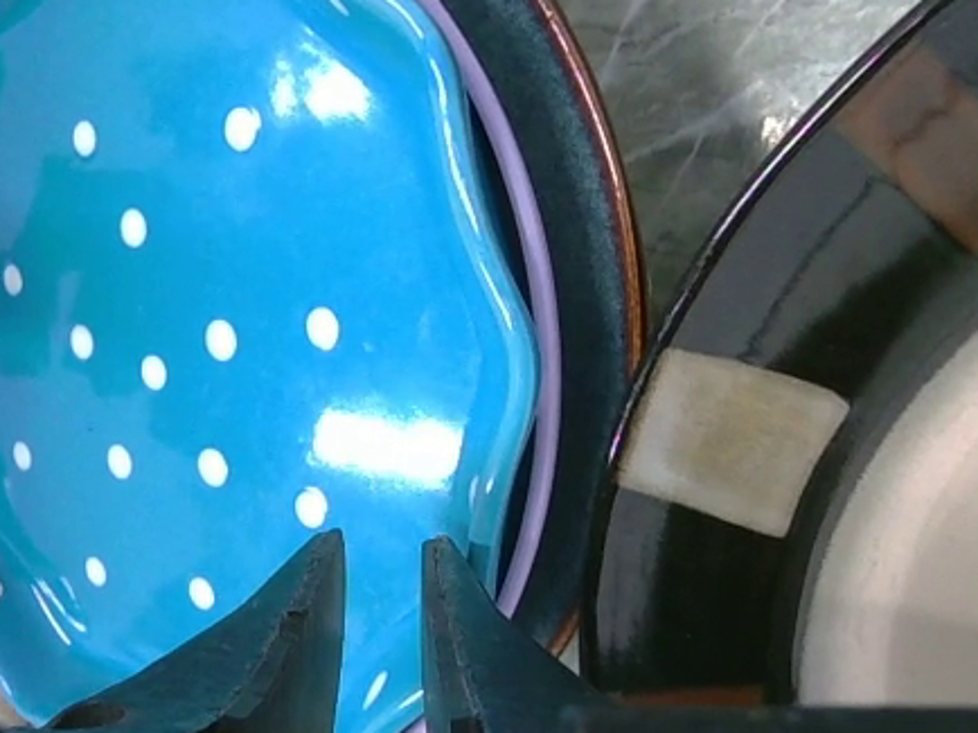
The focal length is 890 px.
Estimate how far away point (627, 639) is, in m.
0.141
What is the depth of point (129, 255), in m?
0.193
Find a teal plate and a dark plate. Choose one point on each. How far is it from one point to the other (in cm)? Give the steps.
Teal plate: pixel (185, 314), depth ~ 18.7 cm
Dark plate: pixel (952, 170), depth ~ 10.6 cm
Offset in the image plane ~ 11.3 cm
Depth offset = 18.7 - 10.6 = 8.1 cm
Total distance = sqrt(offset in the image plane**2 + depth offset**2) = sqrt(11.3**2 + 8.1**2) = 13.9 cm
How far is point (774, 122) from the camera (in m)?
0.169
